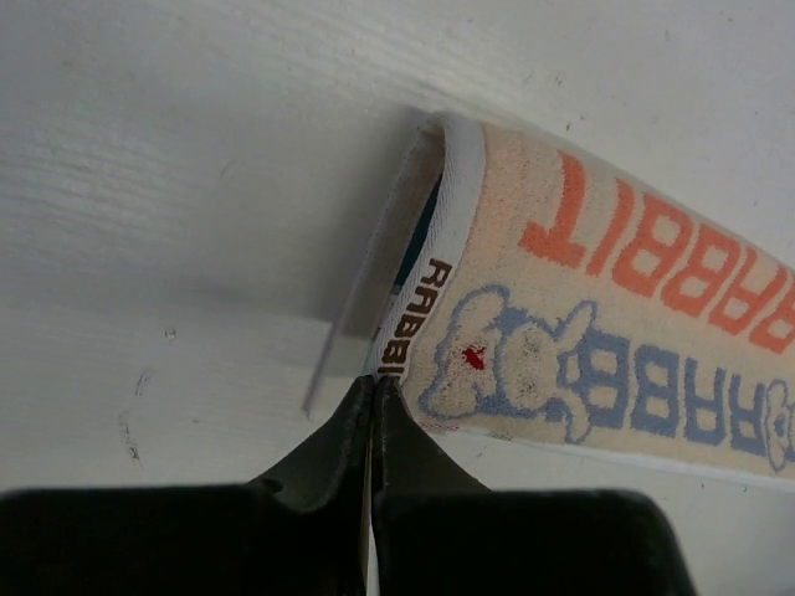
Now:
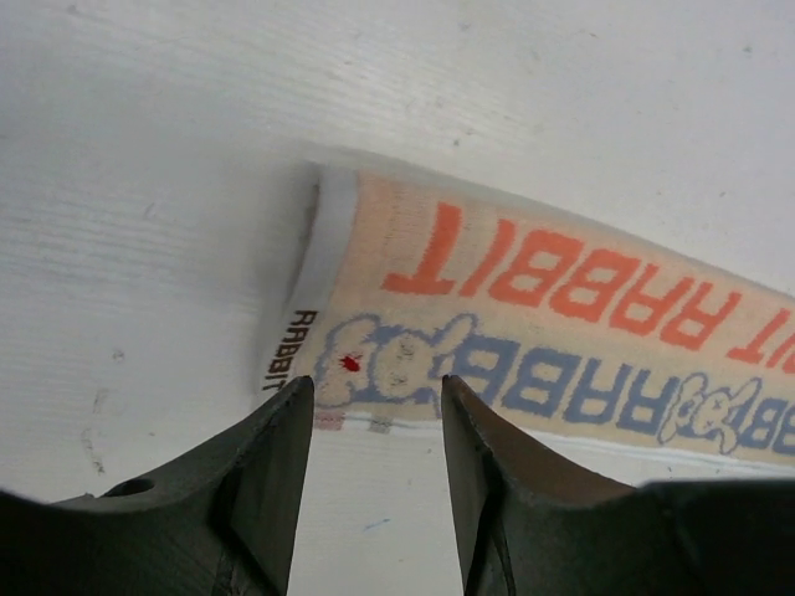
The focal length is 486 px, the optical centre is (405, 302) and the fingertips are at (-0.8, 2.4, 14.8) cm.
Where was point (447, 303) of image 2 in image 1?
[573, 283]
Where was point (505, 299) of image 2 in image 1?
[625, 285]
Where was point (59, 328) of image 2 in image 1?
[106, 297]
